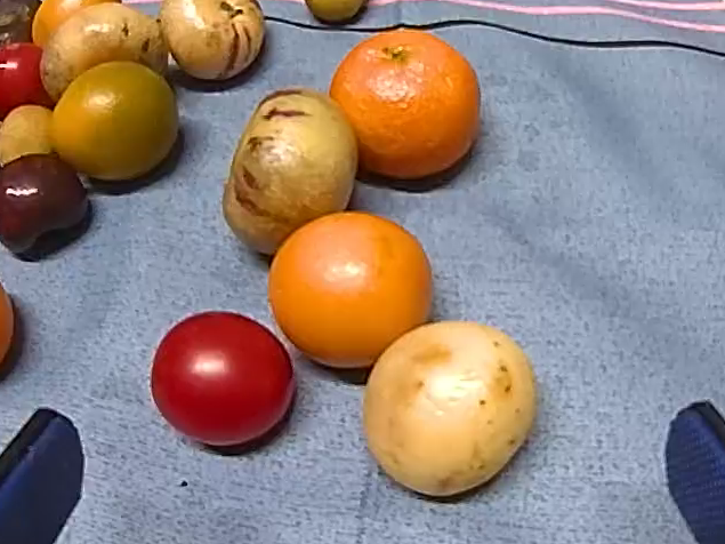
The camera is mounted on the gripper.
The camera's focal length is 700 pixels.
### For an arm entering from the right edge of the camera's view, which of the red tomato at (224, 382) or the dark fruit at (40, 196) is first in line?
The red tomato.

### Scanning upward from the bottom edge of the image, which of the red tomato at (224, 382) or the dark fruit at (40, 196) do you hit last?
The dark fruit.

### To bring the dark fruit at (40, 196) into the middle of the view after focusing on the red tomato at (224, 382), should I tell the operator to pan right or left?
Left.

